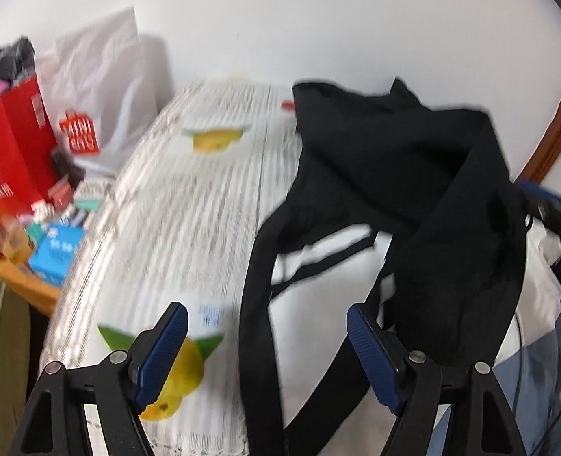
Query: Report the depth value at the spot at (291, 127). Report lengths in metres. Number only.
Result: 0.323
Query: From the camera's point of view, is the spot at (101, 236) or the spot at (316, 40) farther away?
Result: spot at (316, 40)
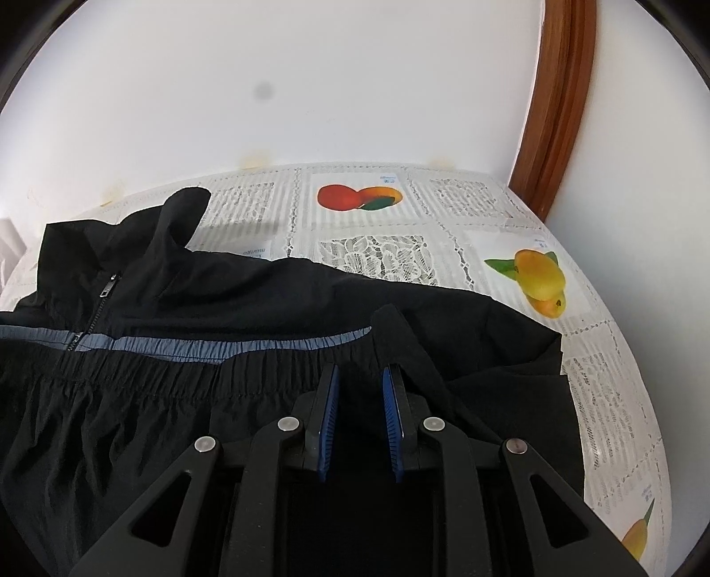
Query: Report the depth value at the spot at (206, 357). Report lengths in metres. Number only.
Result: 0.132
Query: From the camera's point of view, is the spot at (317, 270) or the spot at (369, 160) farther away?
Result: spot at (369, 160)
